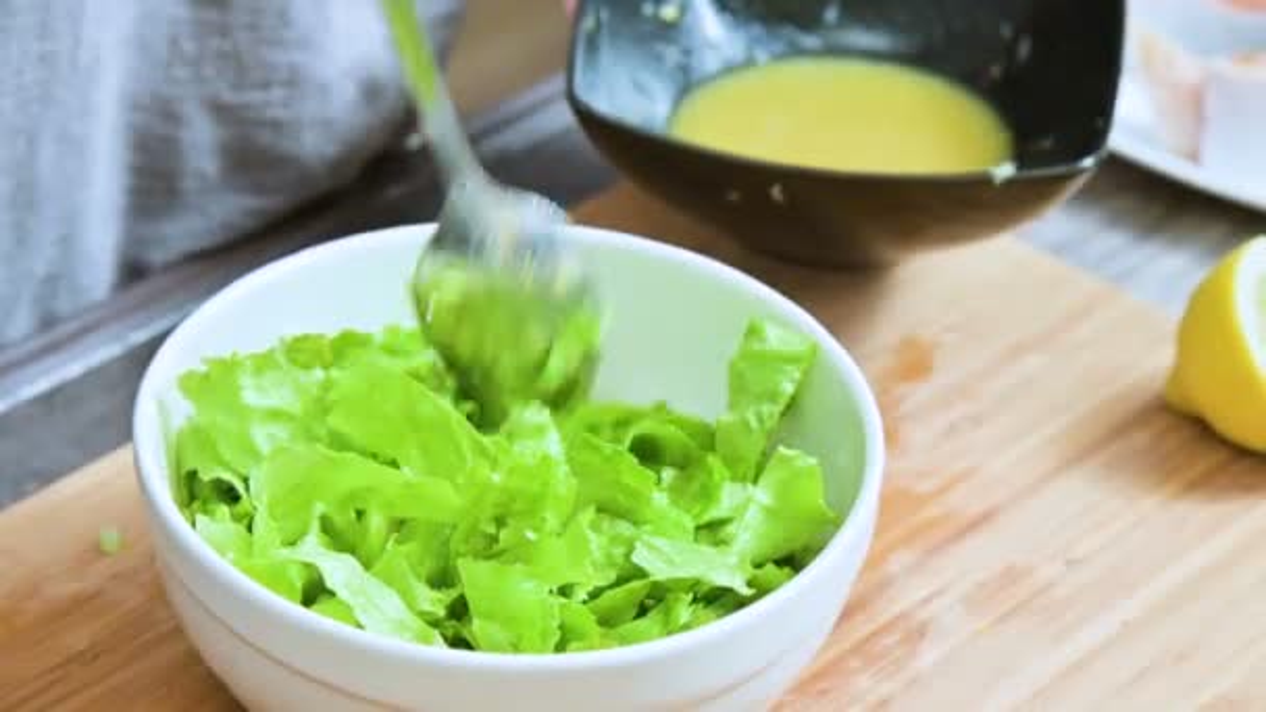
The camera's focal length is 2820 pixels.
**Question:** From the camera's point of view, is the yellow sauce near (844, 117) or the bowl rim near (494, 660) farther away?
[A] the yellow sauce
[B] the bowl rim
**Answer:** A

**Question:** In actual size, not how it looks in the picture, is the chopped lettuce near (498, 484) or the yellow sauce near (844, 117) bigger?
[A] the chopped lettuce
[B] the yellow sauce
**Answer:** A

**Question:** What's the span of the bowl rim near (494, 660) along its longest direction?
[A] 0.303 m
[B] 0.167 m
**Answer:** B

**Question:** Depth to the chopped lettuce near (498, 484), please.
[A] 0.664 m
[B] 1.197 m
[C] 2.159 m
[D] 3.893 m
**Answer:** A

